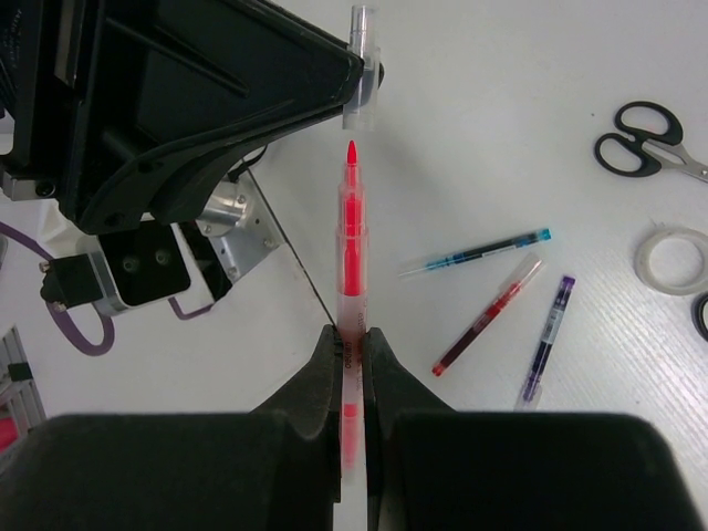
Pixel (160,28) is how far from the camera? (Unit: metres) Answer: 0.134 m
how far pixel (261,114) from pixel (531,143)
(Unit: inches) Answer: 12.4 in
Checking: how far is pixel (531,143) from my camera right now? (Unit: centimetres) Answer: 37.9 cm
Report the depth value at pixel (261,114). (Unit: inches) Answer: 5.1 in
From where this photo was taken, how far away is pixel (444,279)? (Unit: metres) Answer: 0.408 m
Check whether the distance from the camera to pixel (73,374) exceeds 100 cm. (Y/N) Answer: N
